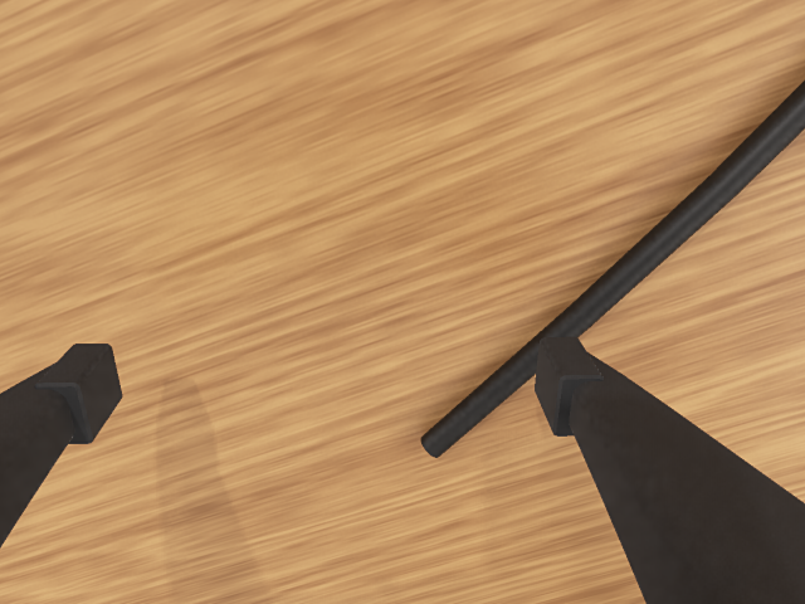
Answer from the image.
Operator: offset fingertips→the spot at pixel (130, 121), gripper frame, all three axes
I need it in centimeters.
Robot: The move is 4 centimetres to the left, 4 centimetres up and 3 centimetres forward.
